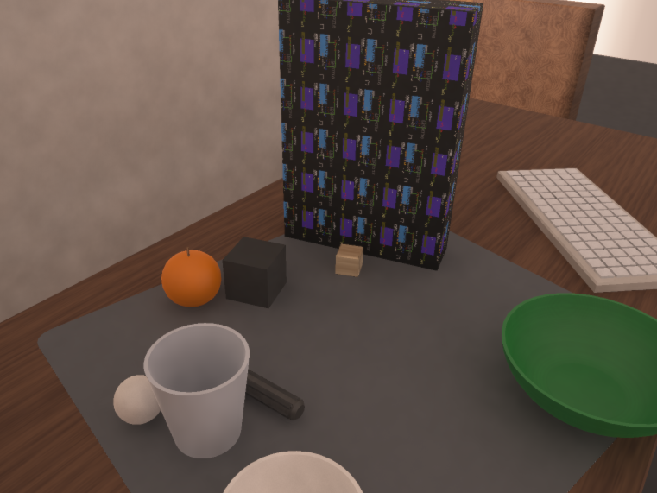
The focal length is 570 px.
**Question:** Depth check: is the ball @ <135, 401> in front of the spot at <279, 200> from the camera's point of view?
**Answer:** yes

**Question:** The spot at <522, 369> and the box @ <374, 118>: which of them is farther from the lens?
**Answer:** the box @ <374, 118>

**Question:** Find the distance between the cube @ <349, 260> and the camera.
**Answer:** ~0.654 m

